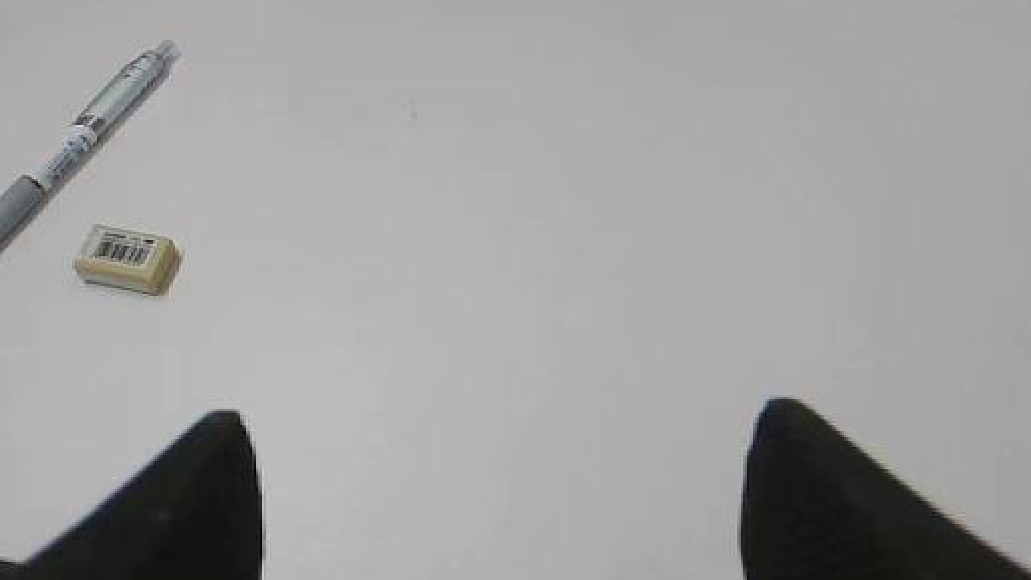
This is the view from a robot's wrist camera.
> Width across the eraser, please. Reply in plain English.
Side to side, the width of the eraser is about 0.023 metres.
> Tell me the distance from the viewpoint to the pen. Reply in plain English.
The distance between the camera and the pen comes out to 0.413 metres.
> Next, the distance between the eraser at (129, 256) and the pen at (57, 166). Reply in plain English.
The vector from the eraser to the pen has a length of 0.064 metres.
